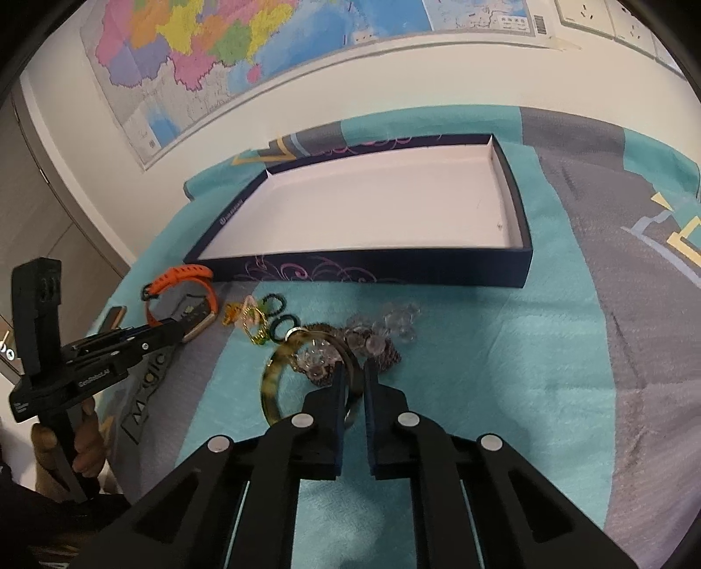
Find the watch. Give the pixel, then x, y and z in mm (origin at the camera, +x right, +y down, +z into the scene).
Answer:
(192, 271), at (-126, -24, 185)

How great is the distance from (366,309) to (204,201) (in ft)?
1.576

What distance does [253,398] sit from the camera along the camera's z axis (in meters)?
0.151

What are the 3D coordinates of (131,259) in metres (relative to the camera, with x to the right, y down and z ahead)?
(-1.161, -0.225, 1.043)

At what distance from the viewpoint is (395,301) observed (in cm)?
16.2

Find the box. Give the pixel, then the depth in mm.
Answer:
(350, 271), 172 mm

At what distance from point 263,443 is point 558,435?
0.122 metres

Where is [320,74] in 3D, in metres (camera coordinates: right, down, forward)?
(-0.045, -0.329, 0.281)

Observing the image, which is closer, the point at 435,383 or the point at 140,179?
the point at 435,383

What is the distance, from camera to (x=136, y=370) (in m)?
0.206

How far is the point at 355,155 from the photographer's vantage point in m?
0.283

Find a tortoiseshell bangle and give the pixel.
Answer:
(271, 380)

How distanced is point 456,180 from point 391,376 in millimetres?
193

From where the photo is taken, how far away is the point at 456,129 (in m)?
0.279

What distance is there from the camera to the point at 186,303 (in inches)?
9.54

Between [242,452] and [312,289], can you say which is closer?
[242,452]

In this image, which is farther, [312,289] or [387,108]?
[387,108]

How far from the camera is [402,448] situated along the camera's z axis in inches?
2.70

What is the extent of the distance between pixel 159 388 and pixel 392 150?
335 millimetres

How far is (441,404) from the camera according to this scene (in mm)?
117
